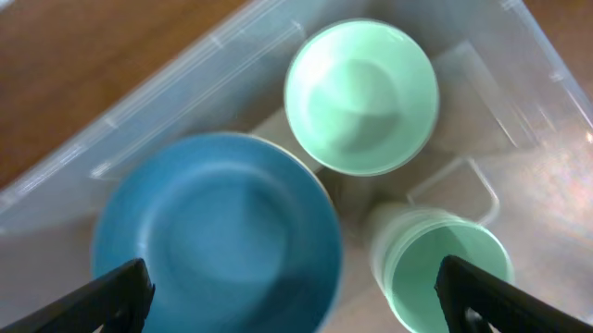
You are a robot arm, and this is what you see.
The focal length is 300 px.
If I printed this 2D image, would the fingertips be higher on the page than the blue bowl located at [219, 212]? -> no
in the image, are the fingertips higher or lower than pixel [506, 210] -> lower
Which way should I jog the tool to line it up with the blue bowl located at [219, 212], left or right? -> left
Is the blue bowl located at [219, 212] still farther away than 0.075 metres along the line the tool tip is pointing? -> yes
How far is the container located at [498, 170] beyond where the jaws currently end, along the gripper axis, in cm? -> 20.4
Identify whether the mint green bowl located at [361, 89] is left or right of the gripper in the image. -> right
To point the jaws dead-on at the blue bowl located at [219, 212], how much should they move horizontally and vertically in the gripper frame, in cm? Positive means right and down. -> [-7.6, 9.6]
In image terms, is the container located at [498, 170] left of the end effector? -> no
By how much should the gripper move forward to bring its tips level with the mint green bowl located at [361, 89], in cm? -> 21.5
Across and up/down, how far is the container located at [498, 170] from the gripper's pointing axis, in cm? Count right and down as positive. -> [20.7, 6.6]
